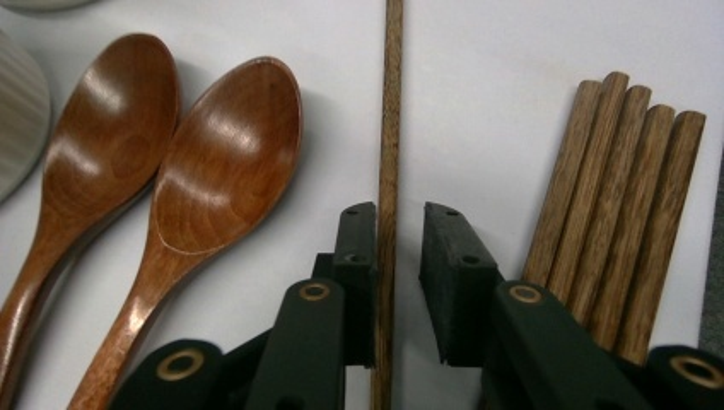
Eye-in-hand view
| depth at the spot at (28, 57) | 13.3 centimetres. |
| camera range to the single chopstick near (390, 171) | 12.3 centimetres. |
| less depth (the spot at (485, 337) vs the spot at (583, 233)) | The spot at (485, 337). |
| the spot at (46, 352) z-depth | 10.9 centimetres. |
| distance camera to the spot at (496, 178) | 12.3 centimetres. |
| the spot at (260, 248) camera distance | 11.8 centimetres. |
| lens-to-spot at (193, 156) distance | 11.9 centimetres. |
